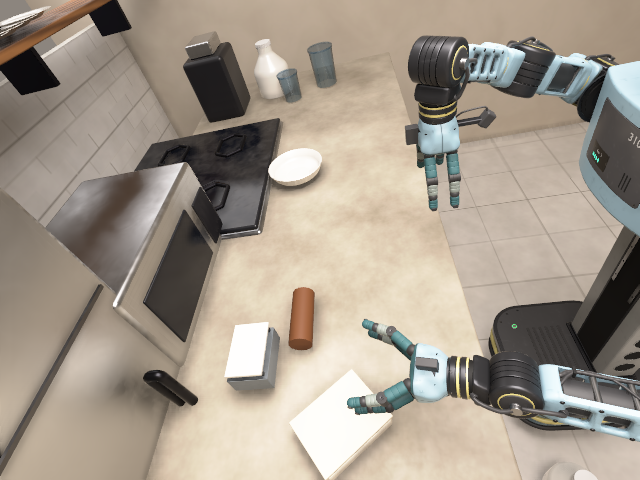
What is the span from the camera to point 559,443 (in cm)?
133.5

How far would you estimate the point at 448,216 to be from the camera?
224.9 cm

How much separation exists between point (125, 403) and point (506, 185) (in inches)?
93.93

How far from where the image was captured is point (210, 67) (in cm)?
161.7

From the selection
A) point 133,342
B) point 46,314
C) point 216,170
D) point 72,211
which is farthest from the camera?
point 216,170

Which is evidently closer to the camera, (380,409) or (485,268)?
(380,409)

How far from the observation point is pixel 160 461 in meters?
0.724

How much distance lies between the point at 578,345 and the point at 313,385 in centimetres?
112.4

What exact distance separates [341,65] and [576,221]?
1.586 meters

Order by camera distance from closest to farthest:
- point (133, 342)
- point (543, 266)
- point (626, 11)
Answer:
1. point (133, 342)
2. point (543, 266)
3. point (626, 11)

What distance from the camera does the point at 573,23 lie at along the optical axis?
2140 millimetres

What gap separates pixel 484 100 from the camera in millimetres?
2492

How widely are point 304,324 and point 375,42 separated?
2.067m

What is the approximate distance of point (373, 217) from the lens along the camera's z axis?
1.076 metres

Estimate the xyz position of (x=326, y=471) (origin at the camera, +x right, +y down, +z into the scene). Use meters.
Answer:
(0.011, 0.400, 0.613)

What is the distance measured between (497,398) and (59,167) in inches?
77.73

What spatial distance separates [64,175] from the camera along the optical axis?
5.563ft

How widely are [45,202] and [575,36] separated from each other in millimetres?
3066

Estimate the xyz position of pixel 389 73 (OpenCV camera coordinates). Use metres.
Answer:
(0.343, -0.822, 1.750)

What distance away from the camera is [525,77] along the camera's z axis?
2.227 ft

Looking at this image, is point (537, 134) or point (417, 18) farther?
point (537, 134)

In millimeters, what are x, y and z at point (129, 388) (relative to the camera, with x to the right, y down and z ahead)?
(-374, 292, 696)

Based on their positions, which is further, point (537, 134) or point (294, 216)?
point (537, 134)
